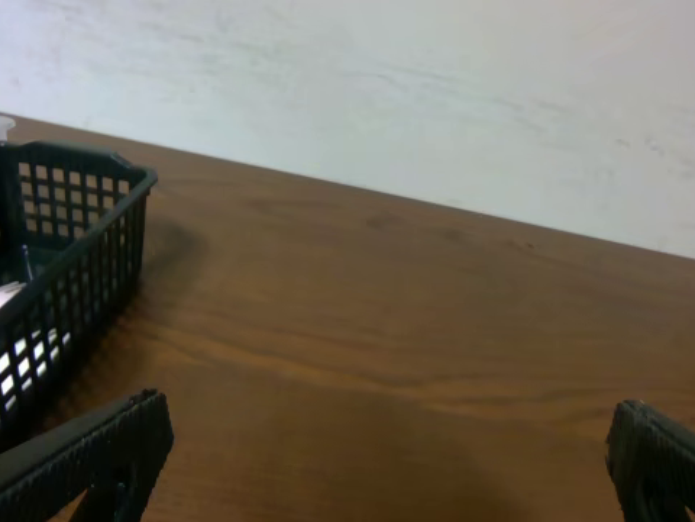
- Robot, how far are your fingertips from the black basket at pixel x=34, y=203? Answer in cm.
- 41cm
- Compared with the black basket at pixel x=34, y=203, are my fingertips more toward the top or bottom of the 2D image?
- bottom
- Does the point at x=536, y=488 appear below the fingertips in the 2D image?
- yes
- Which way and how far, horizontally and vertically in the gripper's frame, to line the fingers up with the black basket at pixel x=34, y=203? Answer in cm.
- left by 29cm, then down by 4cm
